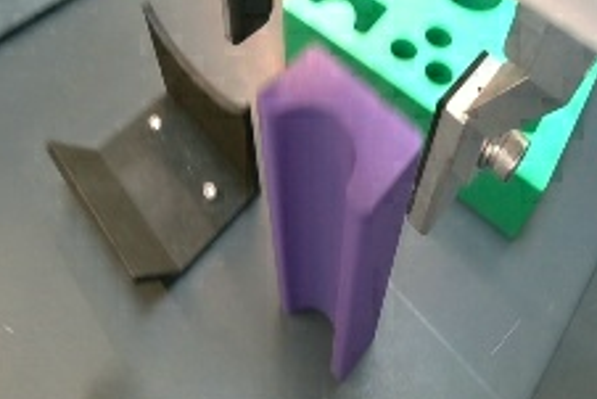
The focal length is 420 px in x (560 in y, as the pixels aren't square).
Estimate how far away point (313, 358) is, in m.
0.270
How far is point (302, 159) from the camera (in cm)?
18.4
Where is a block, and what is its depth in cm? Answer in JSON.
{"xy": [342, 165], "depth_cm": 17.4}
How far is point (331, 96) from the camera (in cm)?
16.5
